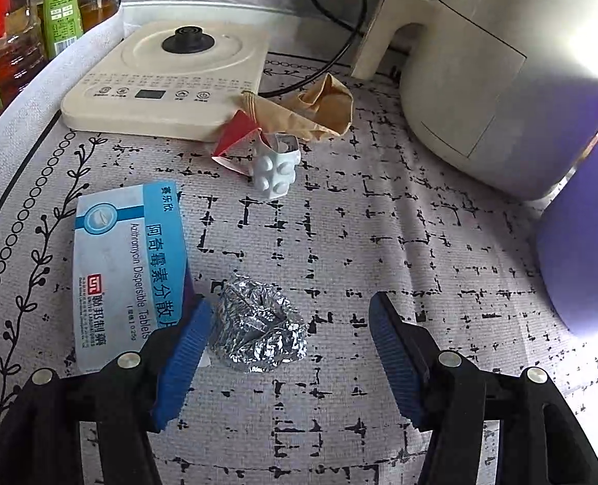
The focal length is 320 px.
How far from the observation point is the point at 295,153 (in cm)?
18.6

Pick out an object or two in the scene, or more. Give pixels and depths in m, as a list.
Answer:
- small white bottle [276, 167]: 0.189 m
- red scrap [234, 136]: 0.189 m
- crumpled brown paper bag [315, 110]: 0.243 m
- cream induction hob [165, 90]: 0.219 m
- patterned worktop [330, 219]: 0.214 m
- cream air fryer [511, 59]: 0.170 m

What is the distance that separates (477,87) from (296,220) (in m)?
0.183

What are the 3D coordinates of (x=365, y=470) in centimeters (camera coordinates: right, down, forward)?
(3.5, 11.7, 12.8)

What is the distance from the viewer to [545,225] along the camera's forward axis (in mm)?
228

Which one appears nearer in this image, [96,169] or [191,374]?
[191,374]

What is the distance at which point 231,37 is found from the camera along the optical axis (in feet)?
0.964

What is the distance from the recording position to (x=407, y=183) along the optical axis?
24.8 cm

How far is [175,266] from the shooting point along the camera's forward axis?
147mm

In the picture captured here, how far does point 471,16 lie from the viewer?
0.175 m

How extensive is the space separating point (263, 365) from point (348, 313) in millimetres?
61

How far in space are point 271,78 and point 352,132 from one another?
0.114m

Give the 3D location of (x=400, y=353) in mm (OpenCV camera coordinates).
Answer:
(30, 33, 86)

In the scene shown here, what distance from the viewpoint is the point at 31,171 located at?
0.593 ft

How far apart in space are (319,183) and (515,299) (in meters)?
0.183

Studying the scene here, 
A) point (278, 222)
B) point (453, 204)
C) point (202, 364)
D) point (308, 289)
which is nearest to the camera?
point (202, 364)

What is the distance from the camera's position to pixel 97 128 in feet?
0.643

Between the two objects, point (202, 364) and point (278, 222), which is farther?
point (278, 222)
